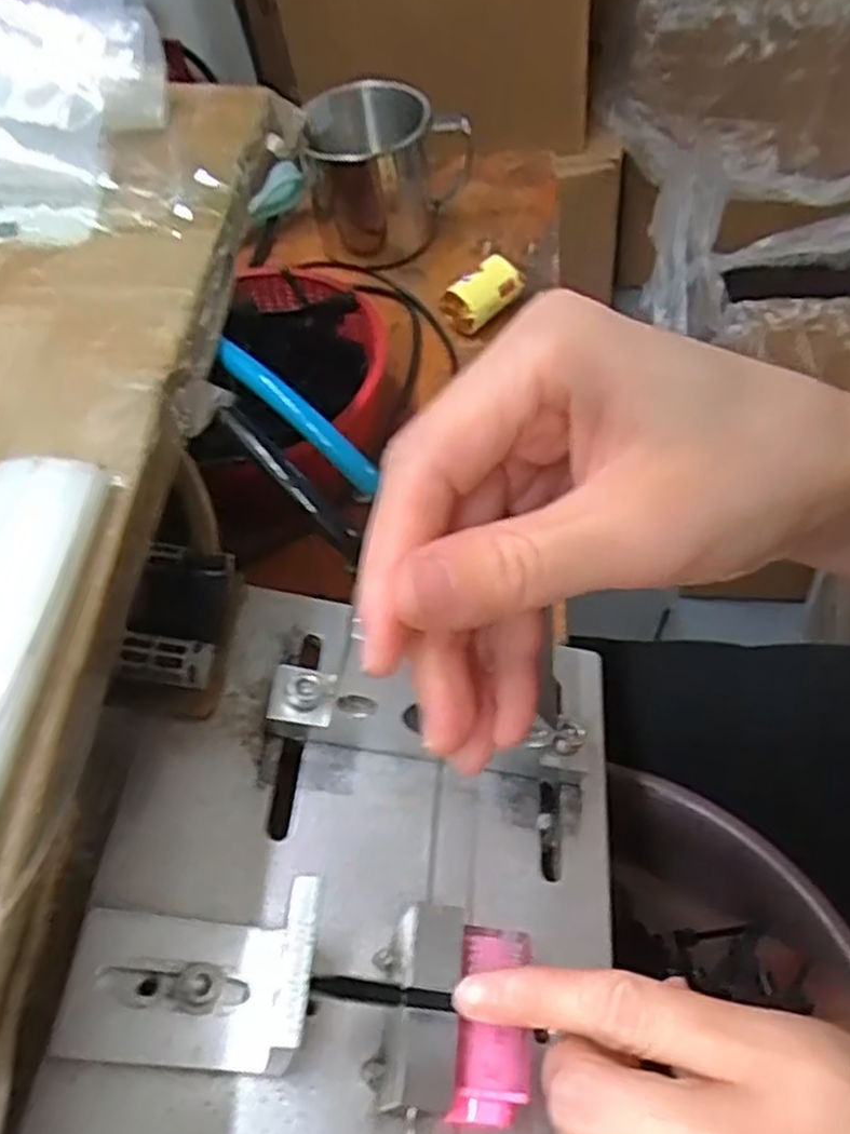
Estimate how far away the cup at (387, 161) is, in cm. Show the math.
Edge pixels: (383, 78), (383, 267)
True size ≈ 10.6 cm
Size in the image = 267 - 78 = 189 px
Focal length ≈ 830 px
Depth = focal length * true size / size in the image = 830 * 10.6 / 189 = 46.6 cm
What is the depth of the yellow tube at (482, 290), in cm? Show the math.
Edge pixels: (450, 322), (517, 268)
True size ≈ 4.6 cm
Size in the image = sqrt((517 - 450)^2 + (322 - 268)^2) = 86 px
Depth = focal length * true size / size in the image = 830 * 4.6 / 86 = 44.4 cm
